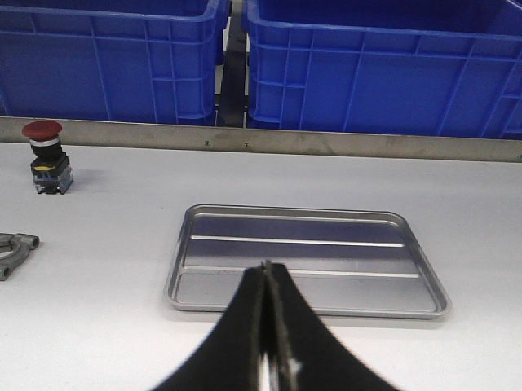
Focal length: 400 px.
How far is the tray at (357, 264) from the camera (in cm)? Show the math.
Actual size ~ 23.5 cm
Edge pixels: (174, 256), (430, 265)
Apparent size = sqrt((430 - 174)**2 + (265 - 256)**2) = 256 px
Depth = focal length * actual size / apparent size = 400 * 23.5 / 256 = 36.7 cm
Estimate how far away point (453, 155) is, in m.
0.587
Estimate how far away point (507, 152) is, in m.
0.586
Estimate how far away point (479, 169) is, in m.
0.571
